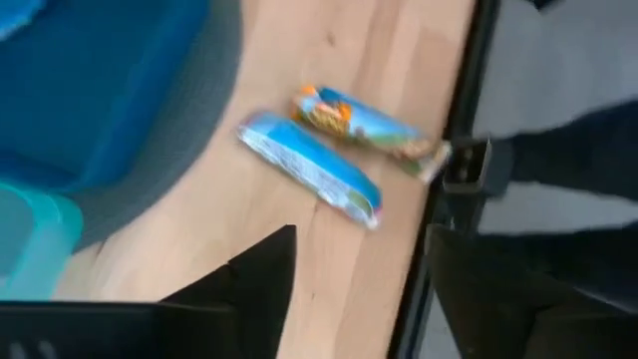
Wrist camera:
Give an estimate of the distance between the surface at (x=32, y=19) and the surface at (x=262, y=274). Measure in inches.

It comes to 10.9 in.

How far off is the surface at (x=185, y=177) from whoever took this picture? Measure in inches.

Roughly 9.4 in from the viewpoint.

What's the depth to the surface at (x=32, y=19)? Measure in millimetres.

I'd estimate 222 mm.

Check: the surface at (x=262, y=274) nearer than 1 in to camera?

nope

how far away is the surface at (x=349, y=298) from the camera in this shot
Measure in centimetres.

Roughly 26.2 cm from the viewpoint.

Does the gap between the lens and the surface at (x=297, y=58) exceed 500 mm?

nope

